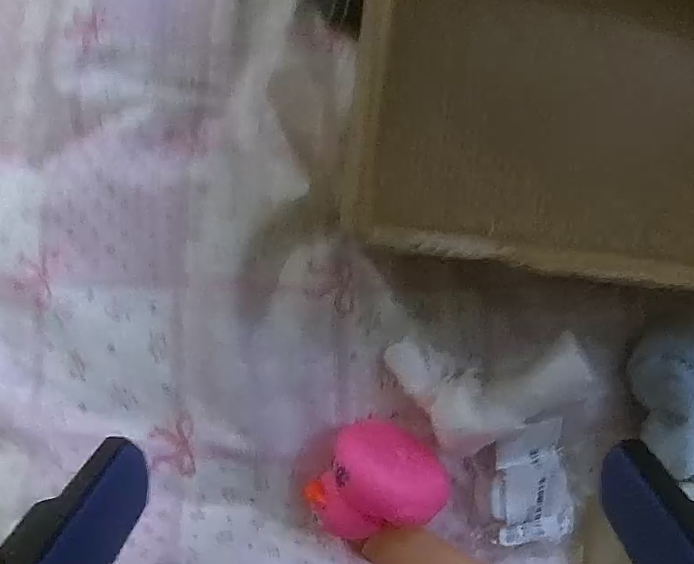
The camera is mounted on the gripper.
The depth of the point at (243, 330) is 20.8cm.
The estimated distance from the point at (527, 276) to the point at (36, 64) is 25.7cm.
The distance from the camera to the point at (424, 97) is 23.5cm.
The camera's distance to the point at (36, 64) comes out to 23.3cm.
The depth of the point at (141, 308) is 20.8cm.
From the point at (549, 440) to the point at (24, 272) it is 22.7cm.
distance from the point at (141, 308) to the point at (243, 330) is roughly 4.2cm
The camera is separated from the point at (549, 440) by 20.9cm.
